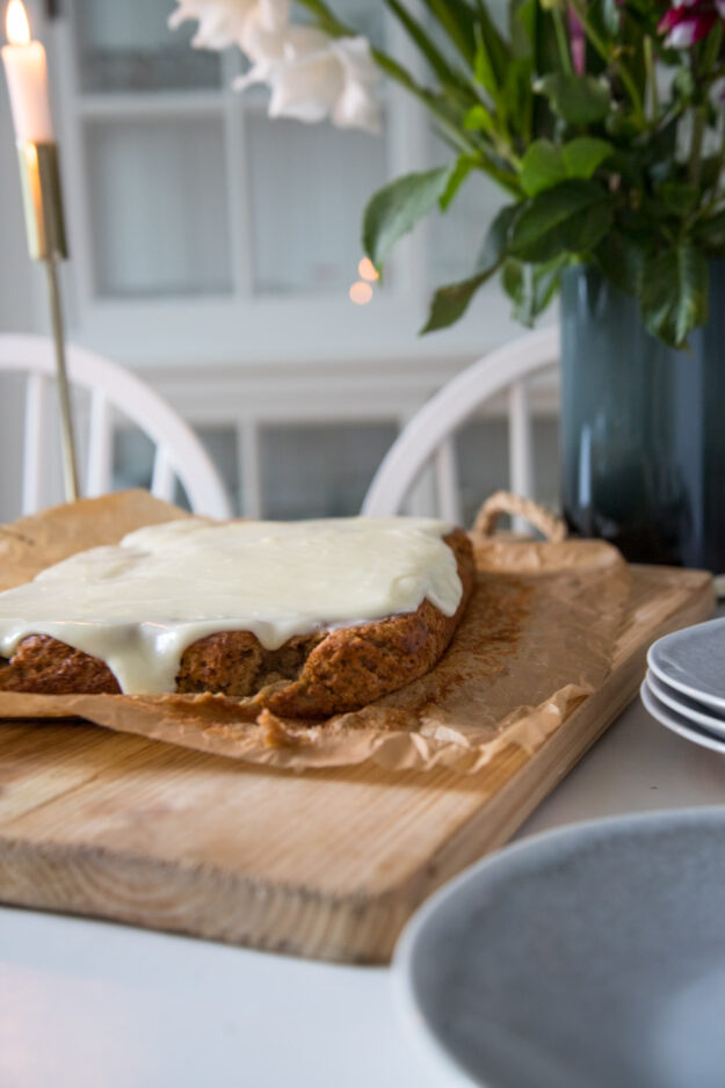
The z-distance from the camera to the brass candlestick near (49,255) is 1189mm.
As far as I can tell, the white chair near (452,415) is 1457mm from the camera.
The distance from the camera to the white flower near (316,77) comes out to 1114mm.
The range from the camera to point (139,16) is 2091mm.
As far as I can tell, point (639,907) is 687mm from the camera.
